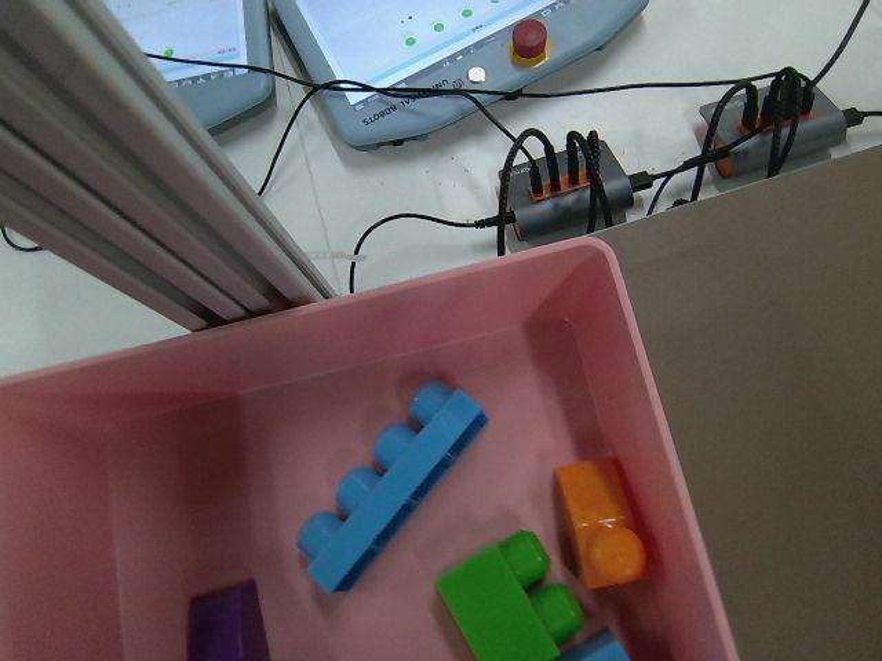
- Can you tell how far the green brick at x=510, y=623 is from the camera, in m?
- 0.325 m
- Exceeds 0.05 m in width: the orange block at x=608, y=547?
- no
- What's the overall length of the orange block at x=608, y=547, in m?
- 0.066 m
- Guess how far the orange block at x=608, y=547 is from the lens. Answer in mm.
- 307 mm
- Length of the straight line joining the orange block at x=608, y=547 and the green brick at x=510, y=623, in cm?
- 6.6 cm
